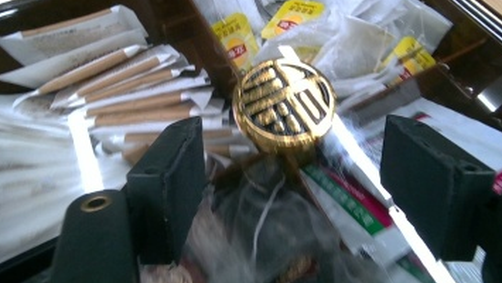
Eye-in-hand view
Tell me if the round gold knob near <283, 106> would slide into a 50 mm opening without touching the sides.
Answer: Yes.
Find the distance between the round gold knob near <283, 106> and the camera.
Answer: 96 mm.
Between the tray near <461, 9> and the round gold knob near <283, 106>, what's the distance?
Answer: 131 mm.
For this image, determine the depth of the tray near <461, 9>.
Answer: 163 mm.
